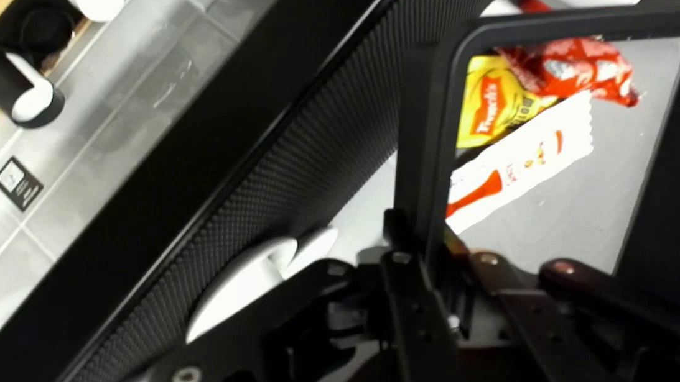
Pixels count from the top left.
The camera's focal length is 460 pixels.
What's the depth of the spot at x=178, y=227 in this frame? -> I'd estimate 247 mm.
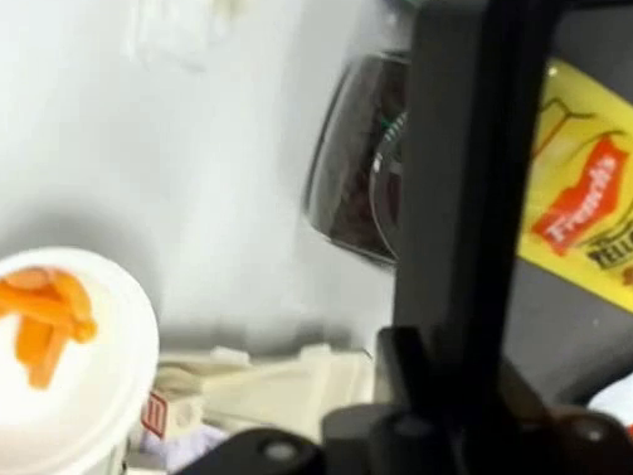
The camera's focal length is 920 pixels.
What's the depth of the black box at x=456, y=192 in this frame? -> I'd estimate 138 mm.
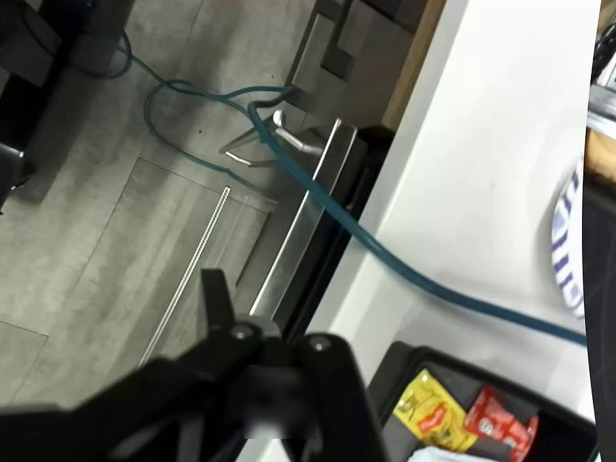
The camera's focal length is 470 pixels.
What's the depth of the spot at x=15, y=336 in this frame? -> I'd estimate 1291 mm.
